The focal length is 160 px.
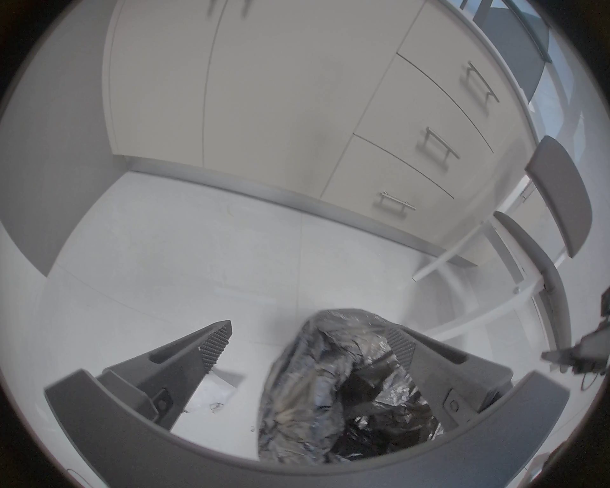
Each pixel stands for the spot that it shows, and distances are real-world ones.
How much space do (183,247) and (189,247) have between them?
0.019 m

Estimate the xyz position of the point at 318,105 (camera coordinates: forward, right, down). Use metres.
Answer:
(0.305, 0.030, -0.316)

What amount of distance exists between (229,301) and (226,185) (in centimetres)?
41.0

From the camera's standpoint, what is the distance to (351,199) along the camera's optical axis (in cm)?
51.7

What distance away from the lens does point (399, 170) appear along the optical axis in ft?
1.373

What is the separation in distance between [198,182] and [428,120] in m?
0.755

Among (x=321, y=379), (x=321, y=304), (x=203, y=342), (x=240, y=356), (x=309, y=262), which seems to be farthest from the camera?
(x=309, y=262)

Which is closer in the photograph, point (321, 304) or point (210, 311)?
point (210, 311)

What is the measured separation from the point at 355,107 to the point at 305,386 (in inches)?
19.28

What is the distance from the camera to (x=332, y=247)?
0.568m

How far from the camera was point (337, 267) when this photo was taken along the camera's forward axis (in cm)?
52.3

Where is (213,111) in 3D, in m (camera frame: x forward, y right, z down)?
(0.304, -0.225, -0.328)

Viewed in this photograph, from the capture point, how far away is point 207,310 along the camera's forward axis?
318mm

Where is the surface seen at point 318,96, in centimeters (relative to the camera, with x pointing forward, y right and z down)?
(28.9, 3.0, -33.0)

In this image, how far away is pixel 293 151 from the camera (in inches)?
15.71

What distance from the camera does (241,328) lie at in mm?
325

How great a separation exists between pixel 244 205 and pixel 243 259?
0.716 ft

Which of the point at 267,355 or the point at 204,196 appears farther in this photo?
the point at 204,196

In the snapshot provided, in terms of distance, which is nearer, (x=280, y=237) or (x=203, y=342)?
(x=203, y=342)

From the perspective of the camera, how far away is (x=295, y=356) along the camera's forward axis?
138 mm

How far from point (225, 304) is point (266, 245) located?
0.203 meters

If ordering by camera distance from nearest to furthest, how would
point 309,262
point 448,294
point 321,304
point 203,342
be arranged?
point 203,342, point 321,304, point 309,262, point 448,294

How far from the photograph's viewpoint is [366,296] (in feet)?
1.611
